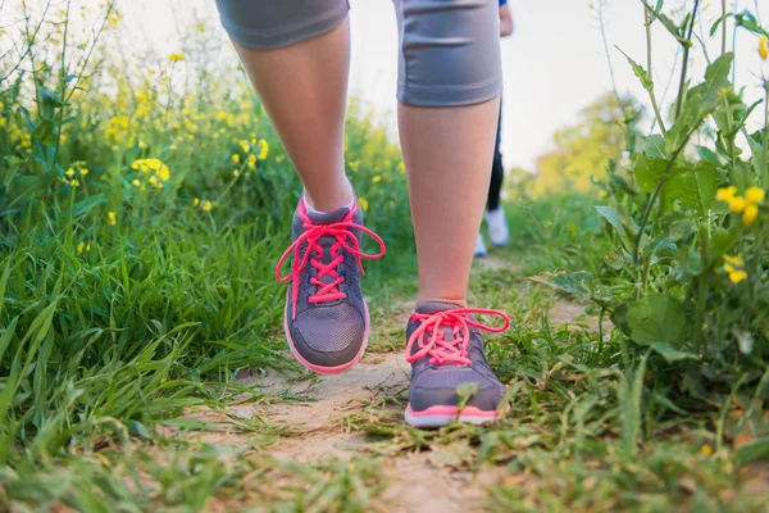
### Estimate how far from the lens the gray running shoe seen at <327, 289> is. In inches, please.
43.6 inches.

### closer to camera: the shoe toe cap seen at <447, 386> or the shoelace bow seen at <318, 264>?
The shoe toe cap.

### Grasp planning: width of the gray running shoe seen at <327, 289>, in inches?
3.5 inches.

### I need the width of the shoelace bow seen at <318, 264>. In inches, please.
4.1 inches.

